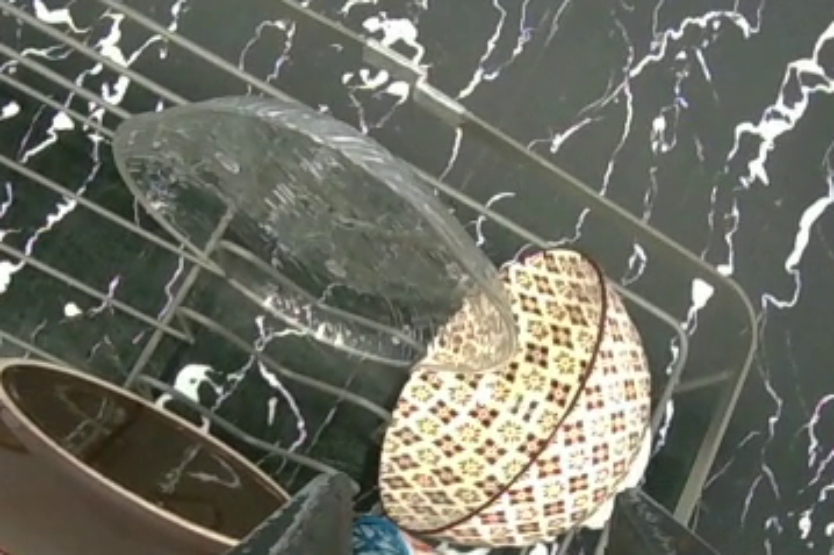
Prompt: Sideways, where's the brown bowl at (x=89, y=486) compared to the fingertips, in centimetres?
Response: 9.5 to the left

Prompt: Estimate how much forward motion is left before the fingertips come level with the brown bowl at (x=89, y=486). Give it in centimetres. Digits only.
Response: 4.6

